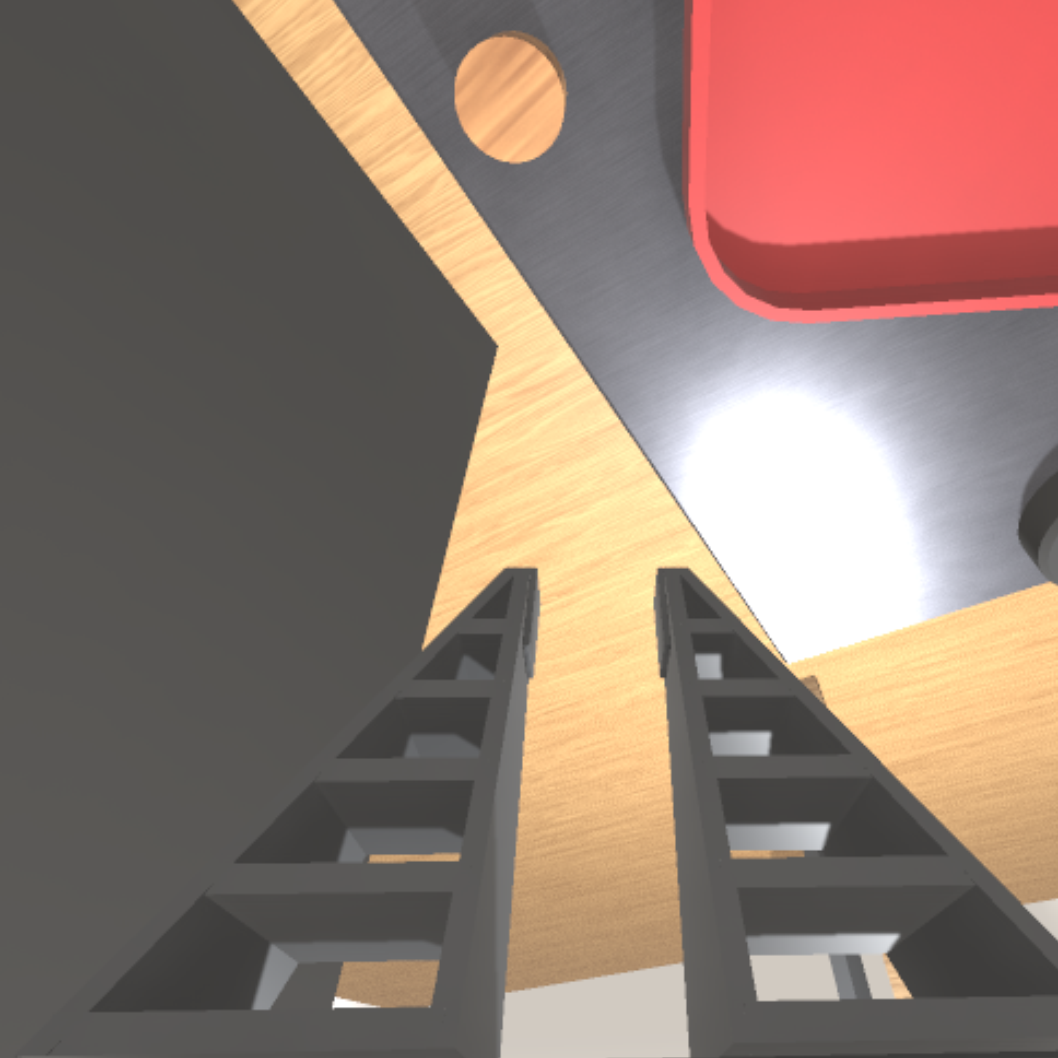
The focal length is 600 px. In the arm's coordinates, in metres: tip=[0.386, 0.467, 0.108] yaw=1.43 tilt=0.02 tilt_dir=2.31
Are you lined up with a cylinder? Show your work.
Cylinder: at (510, 97)
Spot straight below the gripper: (593, 275)
Offset right in the picture ≈ -0.021 m
Offset up in the picture ≈ 0.056 m
Picture right, in the arm's axes = (cos(yaw), sin(yaw)) = (cos(1.43), sin(1.43)) = (0.140, 0.990)
Picture up, in the arm's axes = (-sin(yaw), cos(yaw)) = (-0.990, 0.140)
Move = offset right · picture right + offset up · picture up = -0.021 · (0.140, 0.990) + 0.056 · (-0.990, 0.140) = (-0.058, -0.013) m
New position = tip + move = (0.386, 0.467) + (-0.058, -0.013) = (0.328, 0.454) m
Distance to move = √((-0.058)² + (-0.013)²) = 0.059 m
Lined up (within 0.02 m)? 0.059 ≥ 0.02, so no
